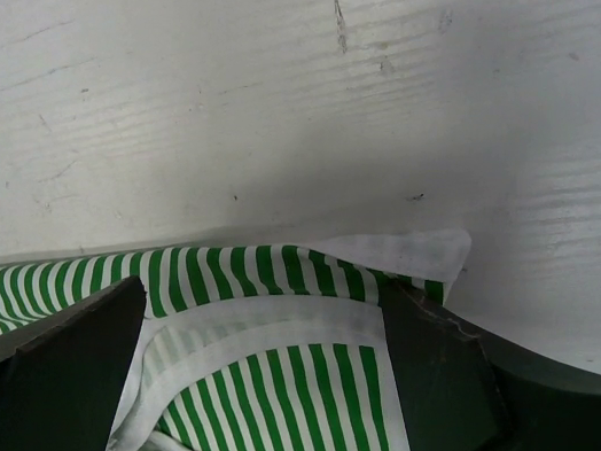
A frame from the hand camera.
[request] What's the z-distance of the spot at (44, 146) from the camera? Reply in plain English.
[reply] 7.0 inches or so.
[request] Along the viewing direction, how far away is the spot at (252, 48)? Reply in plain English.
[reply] Around 5.5 inches.
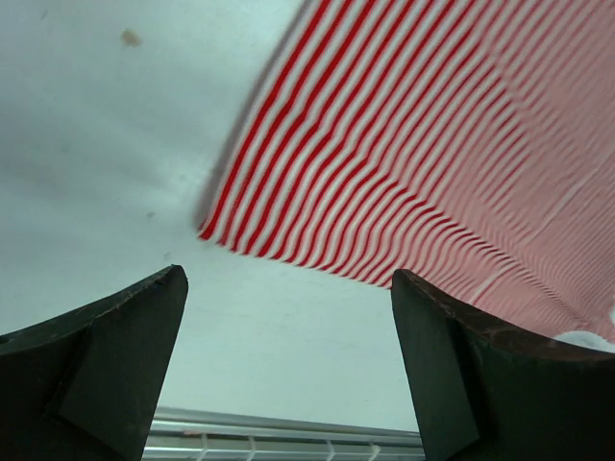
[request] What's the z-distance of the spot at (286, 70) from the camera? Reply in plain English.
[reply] 6.9 inches or so.
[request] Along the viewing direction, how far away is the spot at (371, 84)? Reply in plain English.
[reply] Around 7.6 inches.
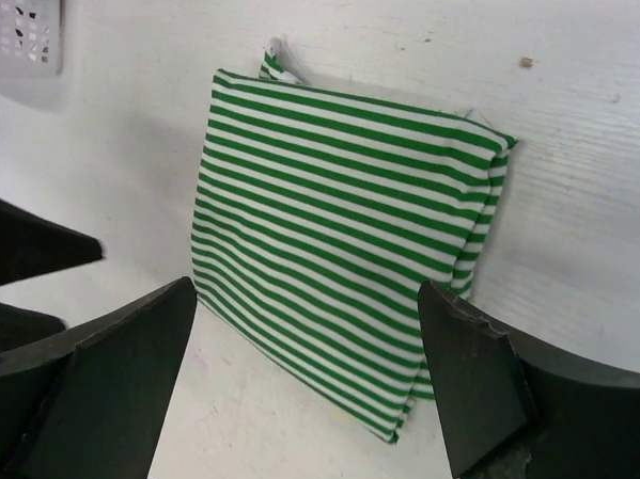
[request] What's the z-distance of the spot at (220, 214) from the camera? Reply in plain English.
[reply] 11.7 inches or so.
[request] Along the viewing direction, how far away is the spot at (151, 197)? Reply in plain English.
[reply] Around 16.0 inches.
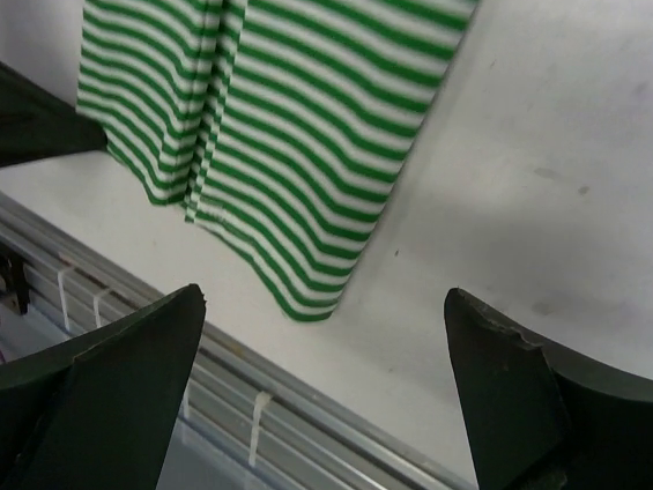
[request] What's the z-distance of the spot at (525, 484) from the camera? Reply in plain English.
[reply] 3.3 inches or so.
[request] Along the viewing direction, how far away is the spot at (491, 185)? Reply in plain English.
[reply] Around 6.5 inches.
